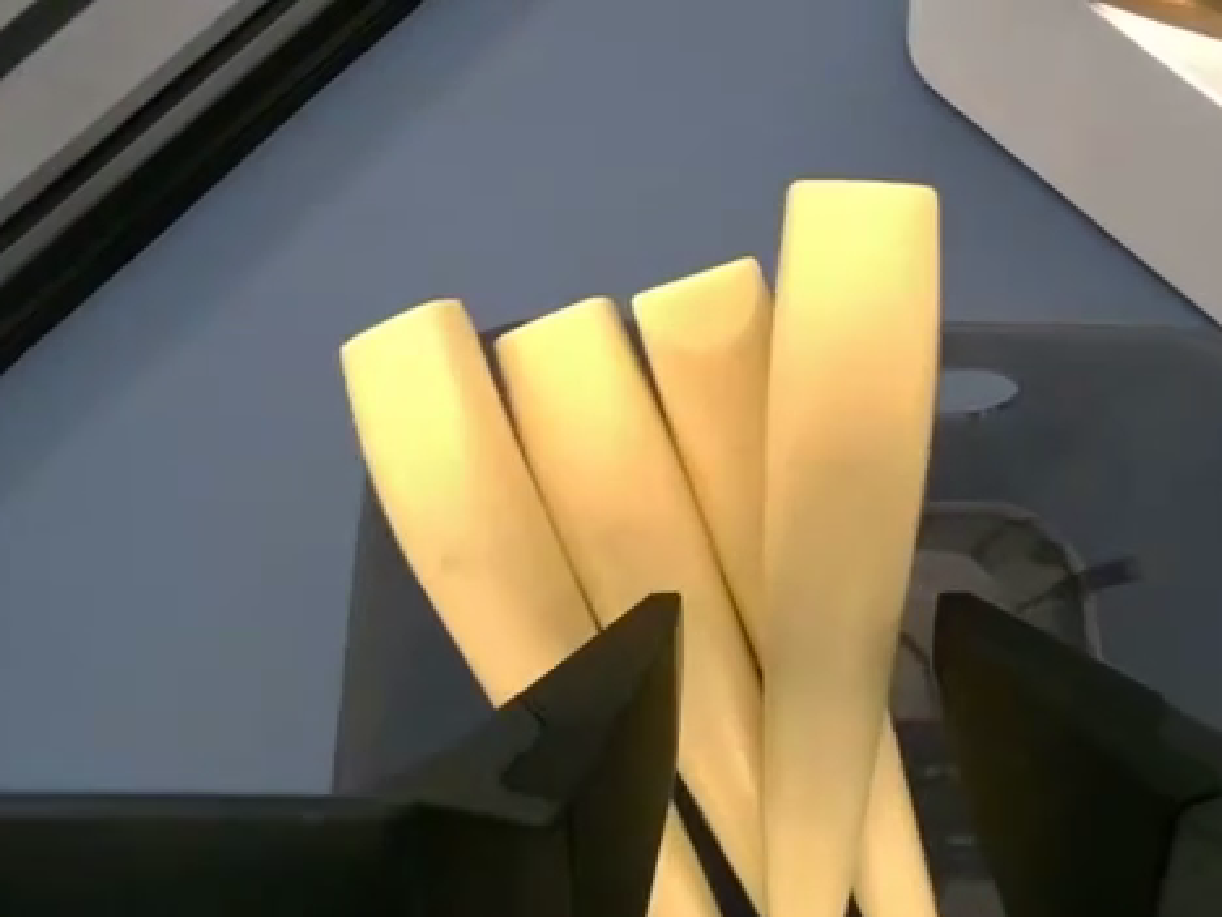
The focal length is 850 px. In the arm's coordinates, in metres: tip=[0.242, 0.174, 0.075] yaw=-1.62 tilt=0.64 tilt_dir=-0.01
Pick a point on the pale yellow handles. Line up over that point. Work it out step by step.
Pale yellow handles: pixel (852, 448)
Where the gripper would land: (806, 626)
Offset right in the picture ≈ 0.005 m
Offset up in the picture ≈ 0.019 m
Picture right, in the arm's axes = (cos(yaw), sin(yaw)) = (cos(-1.62), sin(-1.62)) = (-0.049, -0.999)
Picture up, in the arm's axes = (-sin(yaw), cos(yaw)) = (0.999, -0.049)
Move = offset right * picture right + offset up * picture up = 0.005 * (-0.049, -0.999) + 0.019 * (0.999, -0.049) = (0.019, -0.006) m
Goal = tip + move = (0.242, 0.174) + (0.019, -0.006) = (0.261, 0.168) m
Distance to move = sqrt(0.019^2 + (-0.006)^2) = 0.01992 m
Already lined up (within 0.02 m)? 0.01992 < 0.02, so yes
